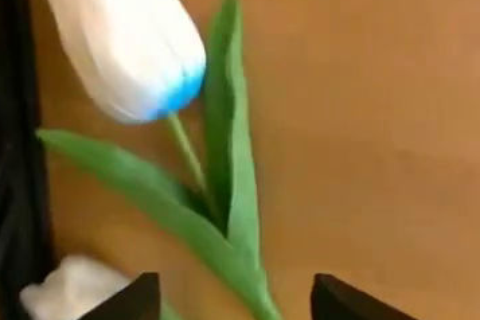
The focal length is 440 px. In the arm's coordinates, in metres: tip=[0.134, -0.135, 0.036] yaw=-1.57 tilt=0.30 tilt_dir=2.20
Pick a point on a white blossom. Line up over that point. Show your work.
White blossom: at (123, 36)
Where the gripper would land: (247, 202)
Offset right in the image ≈ -0.033 m
Offset up in the image ≈ 0.055 m
Image right, in the arm's axes = (cos(yaw), sin(yaw)) = (cos(-1.57), sin(-1.57)) = (0.001, -1.000)
Image up, in the arm's axes = (-sin(yaw), cos(yaw)) = (1.000, 0.001)
Move = offset right × image right + offset up × image up = -0.033 × (0.001, -1.000) + 0.055 × (1.000, 0.001) = (0.055, 0.033) m
New position = tip + move = (0.134, -0.135) + (0.055, 0.033) = (0.189, -0.102) m
Length of the move = √(0.055² + 0.033²) = 0.064 m
Lined up to begin with (within 0.02 m)? 0.064 ≥ 0.02, so no
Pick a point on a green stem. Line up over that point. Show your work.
Green stem: at (249, 292)
Where the gripper would land: (247, 202)
Offset right in the image ≈ 0.004 m
Offset up in the image ≈ -0.040 m
Image right, in the arm's axes = (cos(yaw), sin(yaw)) = (cos(-1.57), sin(-1.57)) = (0.001, -1.000)
Image up, in the arm's axes = (-sin(yaw), cos(yaw)) = (1.000, 0.001)
Move = offset right × image right + offset up × image up = 0.004 × (0.001, -1.000) + (-0.040) × (1.000, 0.001) = (-0.040, -0.004) m
New position = tip + move = (0.134, -0.135) + (-0.040, -0.004) = (0.094, -0.139) m
Length of the move = √((-0.040)² + (-0.004)²) = 0.040 m
Lined up to begin with (within 0.02 m)? 0.040 ≥ 0.02, so no
